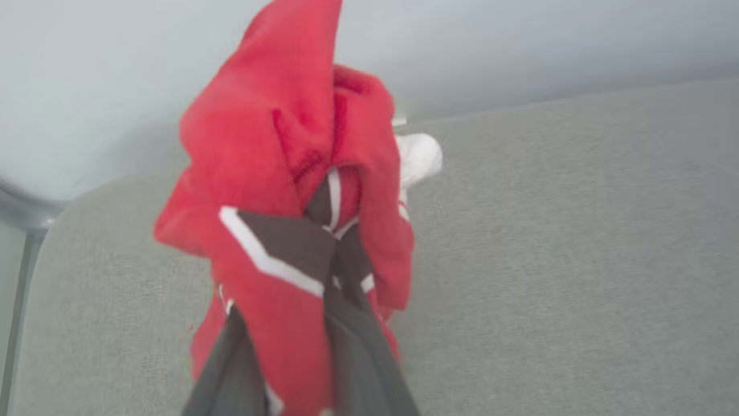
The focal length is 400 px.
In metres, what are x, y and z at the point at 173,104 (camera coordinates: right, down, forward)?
(-0.259, -0.138, 0.493)

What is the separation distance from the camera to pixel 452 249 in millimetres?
323

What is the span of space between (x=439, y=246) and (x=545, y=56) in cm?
34.7

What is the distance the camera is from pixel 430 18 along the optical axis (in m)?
0.45

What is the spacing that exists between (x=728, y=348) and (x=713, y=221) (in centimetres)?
10.4

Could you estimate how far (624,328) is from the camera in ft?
0.98

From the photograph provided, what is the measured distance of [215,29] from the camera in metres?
0.41

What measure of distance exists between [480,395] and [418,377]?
4.3 cm

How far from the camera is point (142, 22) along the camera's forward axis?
390 millimetres

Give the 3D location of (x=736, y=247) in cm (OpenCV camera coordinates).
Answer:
(29.2, 3.2, 33.3)

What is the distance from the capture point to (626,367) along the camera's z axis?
28.7cm

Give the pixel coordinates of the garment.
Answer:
(281, 129)

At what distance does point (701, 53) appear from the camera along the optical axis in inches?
22.27

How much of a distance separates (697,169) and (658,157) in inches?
1.30

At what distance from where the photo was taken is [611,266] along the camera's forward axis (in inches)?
12.63

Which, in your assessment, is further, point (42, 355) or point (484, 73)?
point (484, 73)

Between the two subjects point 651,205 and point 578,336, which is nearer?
point 578,336

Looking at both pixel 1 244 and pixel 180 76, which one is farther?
pixel 1 244
